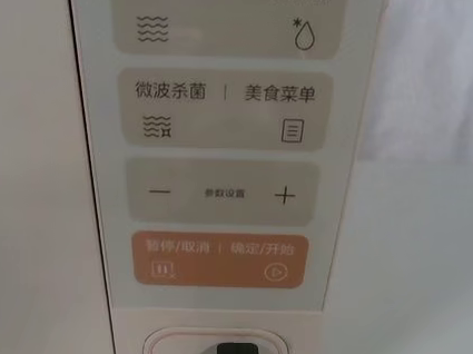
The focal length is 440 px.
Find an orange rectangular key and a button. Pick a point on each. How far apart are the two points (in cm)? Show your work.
Orange rectangular key: pixel (222, 258), depth ≈ 14.9 cm
Button: pixel (177, 352), depth ≈ 17.3 cm
Difference across the image ≈ 4.4 cm
Depth difference = 17.3 - 14.9 = 2.4 cm
Distance = √(difference across the image² + depth difference²) = √(4.4² + 2.4²) = 5.0 cm
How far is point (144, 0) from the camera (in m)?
0.108
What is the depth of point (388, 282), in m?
0.276
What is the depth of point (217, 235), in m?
0.143
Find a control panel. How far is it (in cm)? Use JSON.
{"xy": [222, 134], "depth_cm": 12.6}
